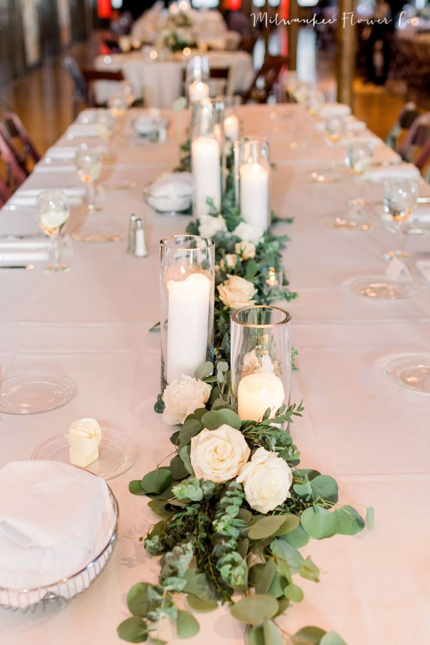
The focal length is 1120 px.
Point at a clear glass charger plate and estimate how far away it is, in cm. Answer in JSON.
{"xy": [107, 453], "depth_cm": 177.3}
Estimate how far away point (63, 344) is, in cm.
214.3
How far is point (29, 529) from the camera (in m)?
1.486
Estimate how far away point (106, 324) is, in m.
2.241
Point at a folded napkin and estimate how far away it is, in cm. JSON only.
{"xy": [35, 192], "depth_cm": 328.8}
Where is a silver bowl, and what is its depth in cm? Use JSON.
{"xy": [168, 203], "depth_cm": 303.1}
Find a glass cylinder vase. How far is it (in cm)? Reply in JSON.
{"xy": [186, 304], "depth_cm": 182.2}
